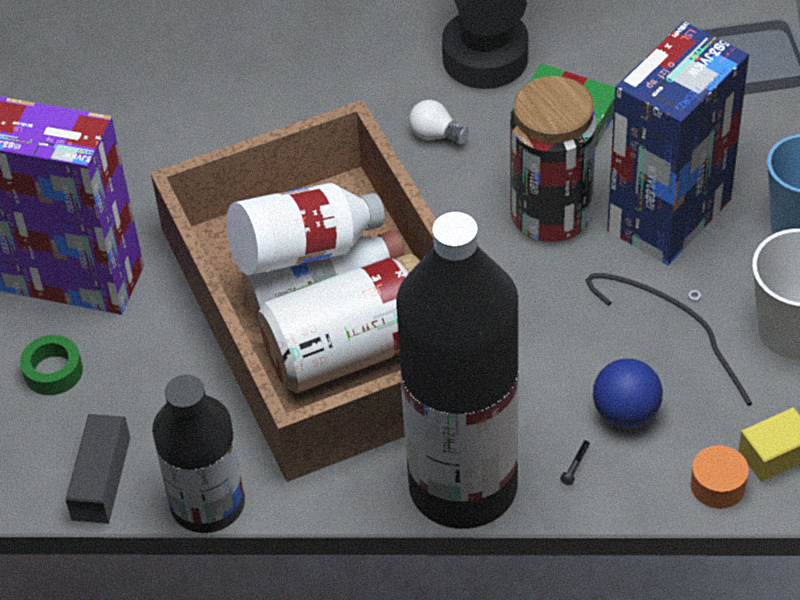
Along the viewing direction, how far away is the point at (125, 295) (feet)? ~5.8 ft.
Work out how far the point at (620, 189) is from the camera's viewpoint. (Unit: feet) ~5.8 ft.
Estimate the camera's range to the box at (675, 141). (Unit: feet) ~5.5 ft.
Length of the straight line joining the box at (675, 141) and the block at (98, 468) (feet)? ~1.7 ft.
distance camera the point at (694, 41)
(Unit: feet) ~5.6 ft.
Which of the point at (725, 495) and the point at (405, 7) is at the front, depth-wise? The point at (725, 495).
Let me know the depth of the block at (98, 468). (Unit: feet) ~5.4 ft.
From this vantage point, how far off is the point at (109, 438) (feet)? ~5.4 ft.
